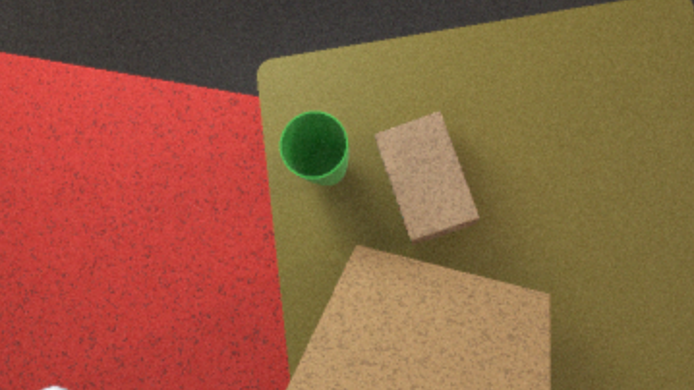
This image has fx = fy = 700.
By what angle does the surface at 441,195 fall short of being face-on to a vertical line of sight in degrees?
0°.

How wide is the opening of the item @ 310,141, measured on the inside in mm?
49 millimetres.

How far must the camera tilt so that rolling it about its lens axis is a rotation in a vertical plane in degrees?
78°.

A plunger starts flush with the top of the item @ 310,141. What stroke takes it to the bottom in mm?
75 millimetres.

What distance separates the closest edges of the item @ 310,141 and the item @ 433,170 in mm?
24 millimetres.

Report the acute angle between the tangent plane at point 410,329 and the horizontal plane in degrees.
54°.

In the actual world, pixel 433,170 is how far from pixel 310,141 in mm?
105 millimetres.

